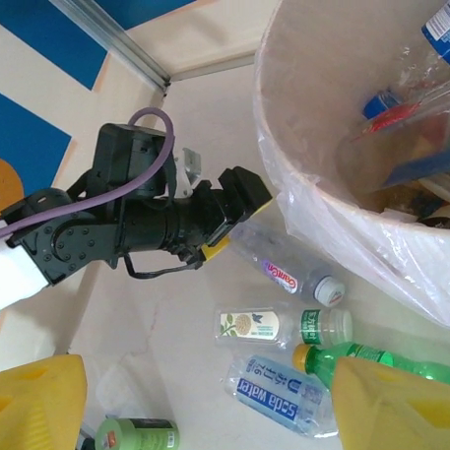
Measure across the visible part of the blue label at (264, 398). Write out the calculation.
Real span ≈ 7.3 cm
Edge pixels: (237, 385), (295, 413)
Span in pixels = sqrt((295 - 237)^2 + (413 - 385)^2) = 64 px
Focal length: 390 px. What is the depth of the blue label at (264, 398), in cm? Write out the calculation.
Depth = focal length * real span / span in pixels = 390 * 7.3 / 64 = 44.5 cm
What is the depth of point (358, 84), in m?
0.321
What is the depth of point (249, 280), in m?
0.552
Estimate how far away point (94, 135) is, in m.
0.823
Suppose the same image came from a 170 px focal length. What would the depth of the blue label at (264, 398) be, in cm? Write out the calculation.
Depth = focal length * real span / span in pixels = 170 * 7.3 / 64 = 19.4 cm
